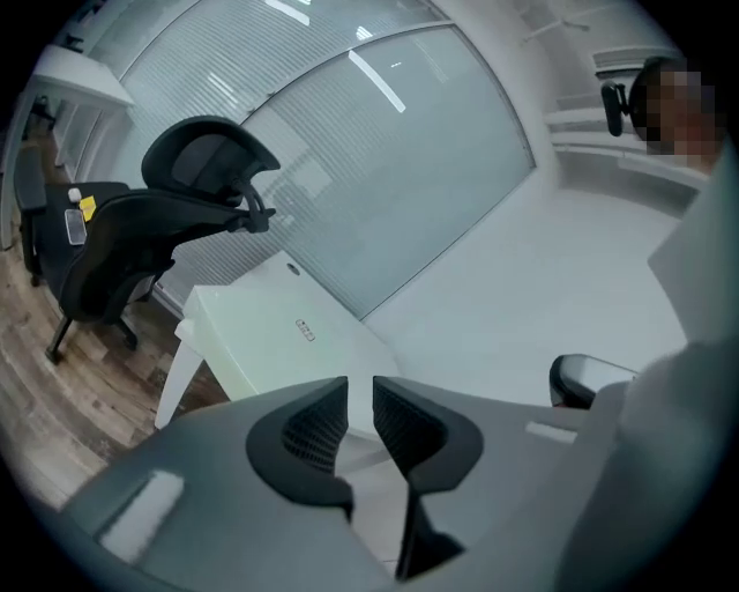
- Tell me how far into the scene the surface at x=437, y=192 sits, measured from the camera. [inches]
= 29.3
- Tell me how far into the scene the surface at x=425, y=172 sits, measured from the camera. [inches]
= 27.2
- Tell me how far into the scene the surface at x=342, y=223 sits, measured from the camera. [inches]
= 28.4
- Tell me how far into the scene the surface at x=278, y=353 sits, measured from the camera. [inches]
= 9.5
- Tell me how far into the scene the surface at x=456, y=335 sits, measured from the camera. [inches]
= 33.0
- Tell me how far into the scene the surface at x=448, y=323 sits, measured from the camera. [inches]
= 35.7
